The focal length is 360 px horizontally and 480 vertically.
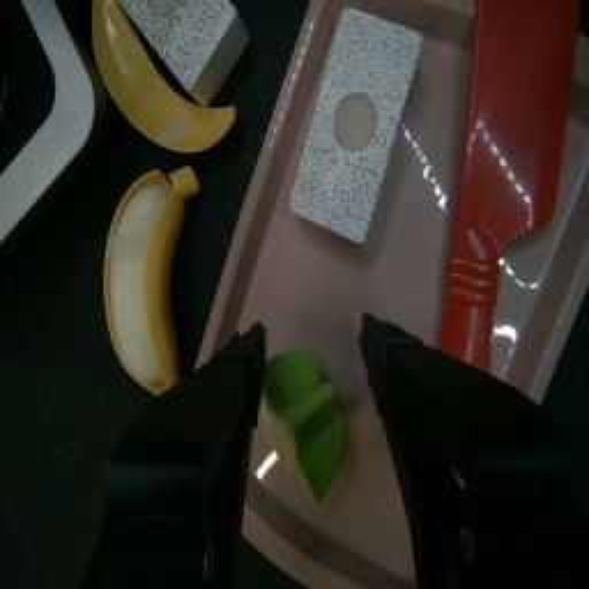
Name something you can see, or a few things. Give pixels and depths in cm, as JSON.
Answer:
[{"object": "grey block", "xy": [348, 150], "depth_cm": 15.8}, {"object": "red knife", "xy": [493, 210], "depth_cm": 15.6}, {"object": "pink plate", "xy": [401, 284], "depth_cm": 17.5}]

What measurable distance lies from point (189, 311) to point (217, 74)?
0.307 ft

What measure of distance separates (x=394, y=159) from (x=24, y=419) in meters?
0.248

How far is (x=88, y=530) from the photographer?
21.6cm

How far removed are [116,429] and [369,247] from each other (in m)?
0.165

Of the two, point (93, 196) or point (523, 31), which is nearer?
point (523, 31)

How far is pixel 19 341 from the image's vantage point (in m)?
0.224

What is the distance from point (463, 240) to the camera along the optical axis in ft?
0.524

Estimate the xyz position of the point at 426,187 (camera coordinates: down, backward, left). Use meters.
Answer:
(-0.037, -0.170, -0.061)

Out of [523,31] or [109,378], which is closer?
[523,31]

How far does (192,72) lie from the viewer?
172mm

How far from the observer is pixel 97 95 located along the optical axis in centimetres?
18.1

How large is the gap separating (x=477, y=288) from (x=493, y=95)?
62 millimetres

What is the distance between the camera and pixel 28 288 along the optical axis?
22.2 centimetres

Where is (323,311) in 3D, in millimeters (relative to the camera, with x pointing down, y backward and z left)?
(7, -184, -14)

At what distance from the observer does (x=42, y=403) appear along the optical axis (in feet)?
0.726

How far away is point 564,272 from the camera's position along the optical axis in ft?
0.507
